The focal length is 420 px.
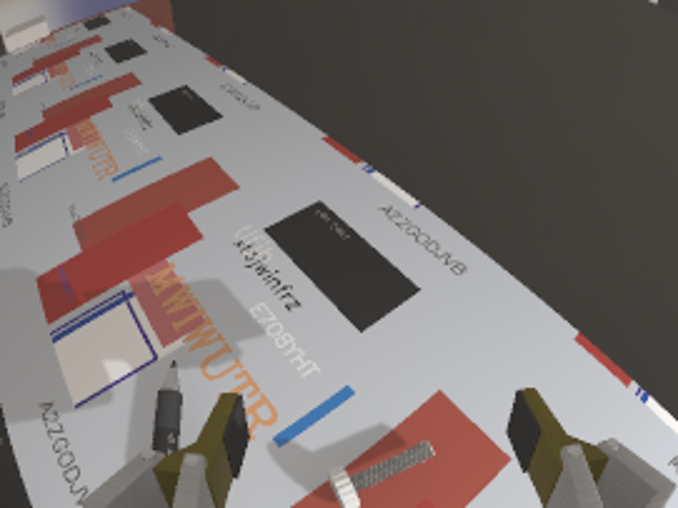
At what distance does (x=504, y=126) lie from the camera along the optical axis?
0.372 m

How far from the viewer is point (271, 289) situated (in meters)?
0.287

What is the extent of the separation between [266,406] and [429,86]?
0.357 metres

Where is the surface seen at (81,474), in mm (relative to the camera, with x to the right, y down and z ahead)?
(-151, 127, 192)

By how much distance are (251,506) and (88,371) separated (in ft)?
0.451

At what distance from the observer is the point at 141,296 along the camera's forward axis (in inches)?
10.97

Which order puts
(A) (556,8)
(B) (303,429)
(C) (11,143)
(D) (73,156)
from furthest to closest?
(C) (11,143)
(D) (73,156)
(A) (556,8)
(B) (303,429)

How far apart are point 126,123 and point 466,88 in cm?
37.6

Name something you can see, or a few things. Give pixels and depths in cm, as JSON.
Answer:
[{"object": "bolt", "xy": [374, 474], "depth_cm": 19.3}, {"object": "marker", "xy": [168, 414], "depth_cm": 21.0}]

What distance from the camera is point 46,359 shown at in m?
0.239

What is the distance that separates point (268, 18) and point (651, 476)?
0.704 meters

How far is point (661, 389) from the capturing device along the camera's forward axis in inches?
13.11

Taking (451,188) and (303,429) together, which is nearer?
(303,429)

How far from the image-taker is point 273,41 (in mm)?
619

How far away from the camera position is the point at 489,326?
27.0 cm

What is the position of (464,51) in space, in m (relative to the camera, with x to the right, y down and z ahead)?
(0.119, -0.196, 0.364)

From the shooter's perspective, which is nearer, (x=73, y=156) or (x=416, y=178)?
(x=73, y=156)

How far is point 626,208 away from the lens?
30.2 centimetres
